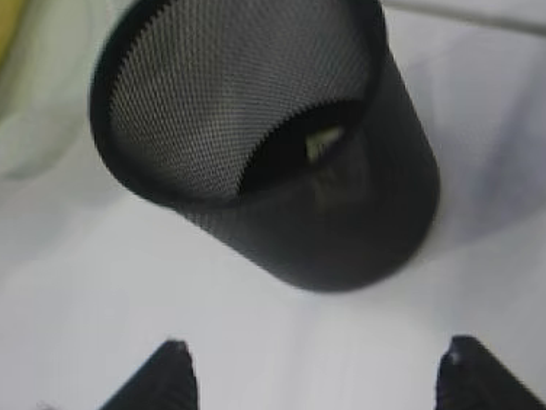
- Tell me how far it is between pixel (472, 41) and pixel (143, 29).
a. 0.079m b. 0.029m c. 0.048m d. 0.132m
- d
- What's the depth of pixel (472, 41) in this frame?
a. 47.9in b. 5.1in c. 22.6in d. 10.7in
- d
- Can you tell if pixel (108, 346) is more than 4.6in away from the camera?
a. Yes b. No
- a
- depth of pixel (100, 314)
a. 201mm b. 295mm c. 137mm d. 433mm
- b
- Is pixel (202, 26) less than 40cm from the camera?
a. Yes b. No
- a
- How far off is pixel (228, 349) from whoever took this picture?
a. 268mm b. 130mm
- a
